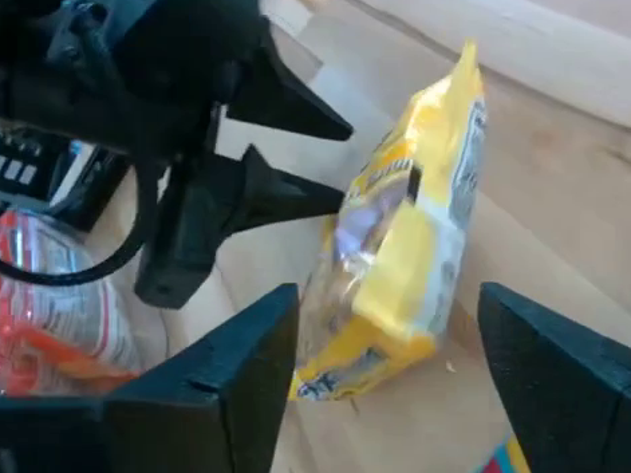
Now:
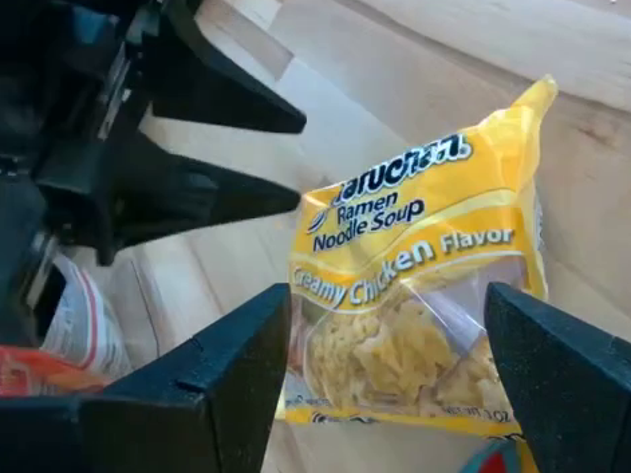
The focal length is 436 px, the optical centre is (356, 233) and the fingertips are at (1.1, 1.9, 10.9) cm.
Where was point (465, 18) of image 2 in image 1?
[499, 38]
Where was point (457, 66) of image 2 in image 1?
[489, 84]
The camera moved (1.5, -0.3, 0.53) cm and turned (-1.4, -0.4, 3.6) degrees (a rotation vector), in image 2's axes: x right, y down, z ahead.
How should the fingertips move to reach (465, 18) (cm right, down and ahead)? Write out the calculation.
Match in image 1: (499, 38)
Lens distortion: small
Corrected for the turn = (499, 38) rotated by (1.4, 0.4, -3.6) degrees = (491, 16)
Shift in x = 491 - 465 = 26 px
Pixels from centre = 491 - 356 = 135 px
Depth = (focal length · move right - pixels from centre · move ahead) / shift = (436 · 1.5 - 135 · 0.53) / 26 = (654 - 71.55) / 26 = 582.45 / 26 = 22.4 cm
Right of the camera = (x - centre x) · depth / focal length = (465 - 356) · 22.4 / 436 = 5.6 cm
Down from the camera = (y - centre y) · depth / focal length = (18 - 233) · 22.4 / 436 = -11.0 cm
Offset = (right, down, depth) - fingertips = (5.6, -11.0, 22.4) - (1.1, 1.9, 10.9) = (4.5, -12.9, 11.5) cm
Would the fingertips close on that exact spot? no
